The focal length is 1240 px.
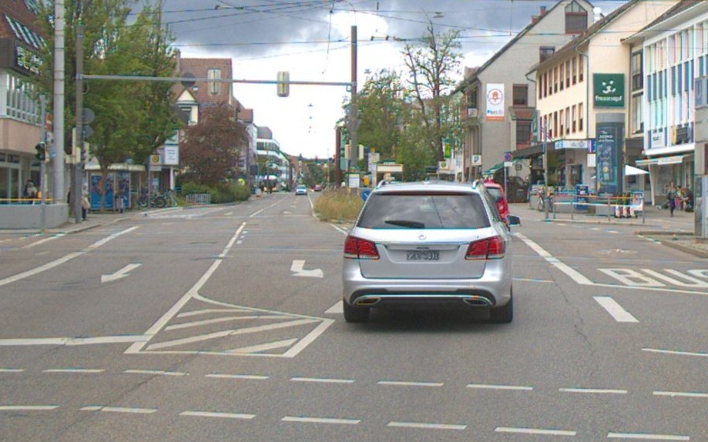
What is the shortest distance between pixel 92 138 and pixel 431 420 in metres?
54.5

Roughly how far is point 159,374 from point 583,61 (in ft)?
231

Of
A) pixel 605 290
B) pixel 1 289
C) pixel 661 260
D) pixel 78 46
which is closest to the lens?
pixel 605 290

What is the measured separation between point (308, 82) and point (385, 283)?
137 feet

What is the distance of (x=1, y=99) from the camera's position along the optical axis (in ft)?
220

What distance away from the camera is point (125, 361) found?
10882 millimetres

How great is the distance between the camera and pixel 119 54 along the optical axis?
61.9m

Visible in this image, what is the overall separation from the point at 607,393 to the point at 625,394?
129mm

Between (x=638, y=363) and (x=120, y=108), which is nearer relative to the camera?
(x=638, y=363)

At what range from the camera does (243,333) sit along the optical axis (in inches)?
496

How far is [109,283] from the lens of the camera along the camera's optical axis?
20144 millimetres

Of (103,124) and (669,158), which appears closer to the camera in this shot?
(103,124)

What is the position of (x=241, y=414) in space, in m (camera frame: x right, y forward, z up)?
(-0.72, 8.26, -1.20)

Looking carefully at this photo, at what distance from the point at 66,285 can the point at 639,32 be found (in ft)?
186

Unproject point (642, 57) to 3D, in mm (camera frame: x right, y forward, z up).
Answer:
(17528, 74158, 9472)

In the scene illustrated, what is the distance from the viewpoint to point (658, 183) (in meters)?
72.9

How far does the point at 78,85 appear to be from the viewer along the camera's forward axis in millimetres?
58634

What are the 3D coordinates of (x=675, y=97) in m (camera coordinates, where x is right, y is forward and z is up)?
(17.86, 67.81, 6.56)

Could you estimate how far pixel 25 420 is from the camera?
8101 millimetres

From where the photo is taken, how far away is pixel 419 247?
12293 millimetres

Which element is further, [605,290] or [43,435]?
[605,290]

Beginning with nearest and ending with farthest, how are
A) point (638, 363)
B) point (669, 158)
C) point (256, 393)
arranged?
point (256, 393)
point (638, 363)
point (669, 158)

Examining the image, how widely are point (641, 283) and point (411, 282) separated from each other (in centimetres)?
733
